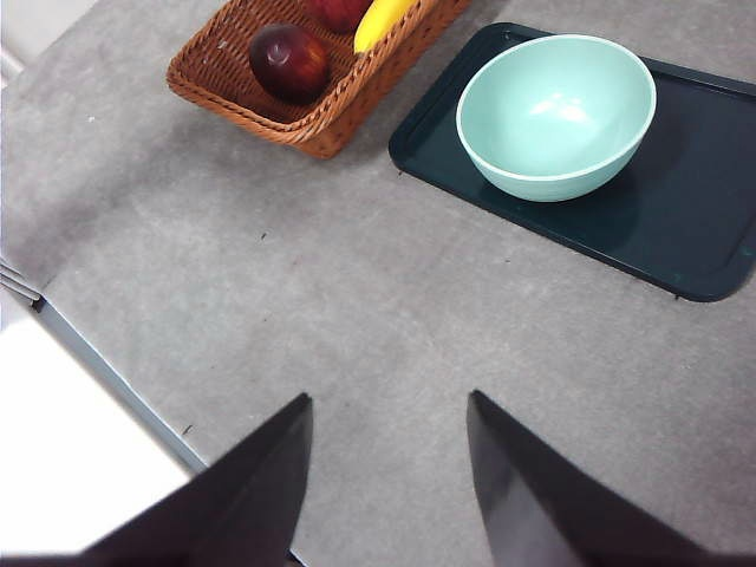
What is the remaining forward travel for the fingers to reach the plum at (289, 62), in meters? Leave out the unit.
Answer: 0.367
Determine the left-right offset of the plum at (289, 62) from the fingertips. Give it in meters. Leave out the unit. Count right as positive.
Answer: -0.080
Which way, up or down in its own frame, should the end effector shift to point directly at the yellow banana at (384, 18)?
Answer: up
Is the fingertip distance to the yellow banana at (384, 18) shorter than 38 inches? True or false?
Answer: true
